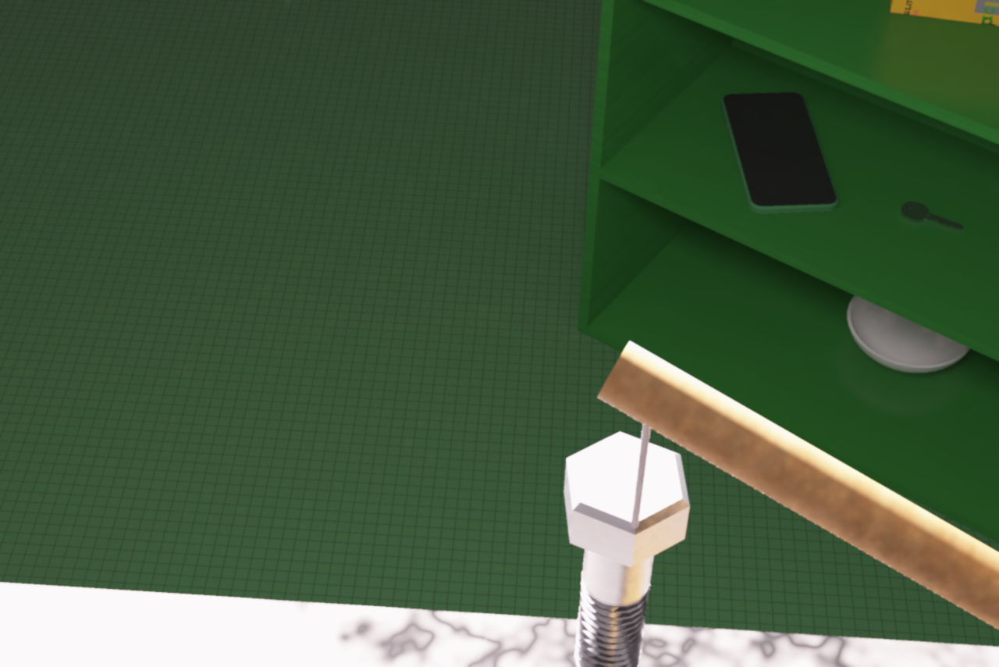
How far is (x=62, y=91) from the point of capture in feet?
5.928

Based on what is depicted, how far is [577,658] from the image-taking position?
403 millimetres

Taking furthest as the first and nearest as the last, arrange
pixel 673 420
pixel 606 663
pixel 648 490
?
pixel 606 663
pixel 648 490
pixel 673 420

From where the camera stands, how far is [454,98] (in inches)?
71.40

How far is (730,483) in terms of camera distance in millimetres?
1439

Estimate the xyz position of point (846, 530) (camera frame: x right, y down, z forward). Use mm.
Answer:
(65, 37, 314)

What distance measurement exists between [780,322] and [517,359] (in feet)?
0.814

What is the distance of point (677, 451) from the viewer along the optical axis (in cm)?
146.3

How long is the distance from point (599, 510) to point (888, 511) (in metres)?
0.066

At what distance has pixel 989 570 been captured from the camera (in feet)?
1.018

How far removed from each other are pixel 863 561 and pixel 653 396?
1.113 meters

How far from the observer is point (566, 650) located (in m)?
0.581

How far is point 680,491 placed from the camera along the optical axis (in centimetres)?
35.8

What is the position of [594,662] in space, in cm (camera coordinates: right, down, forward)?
(2.2, 7.8, 39.9)

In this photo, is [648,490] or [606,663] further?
[606,663]

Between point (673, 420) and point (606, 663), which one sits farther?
point (606, 663)

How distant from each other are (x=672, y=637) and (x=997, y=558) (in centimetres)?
28.3
